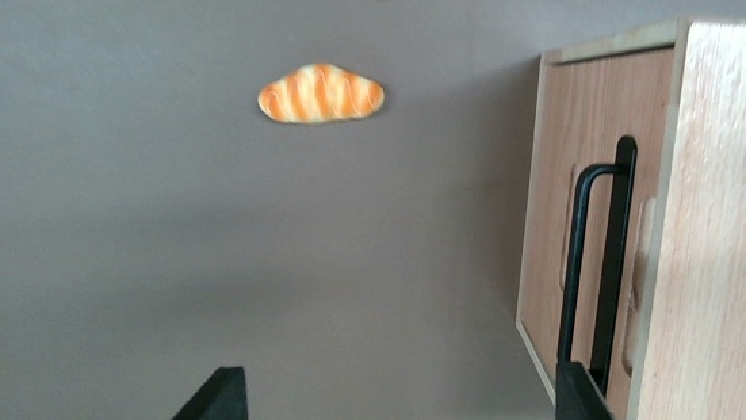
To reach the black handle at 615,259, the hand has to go right.
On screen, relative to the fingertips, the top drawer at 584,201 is higher.
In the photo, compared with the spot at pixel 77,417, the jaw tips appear higher.
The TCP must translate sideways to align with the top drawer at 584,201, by 11.7 cm right.
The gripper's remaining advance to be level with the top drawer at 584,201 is 21.0 cm.
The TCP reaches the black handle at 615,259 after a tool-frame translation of 14.2 cm right, 4.1 cm down and 21.1 cm forward.
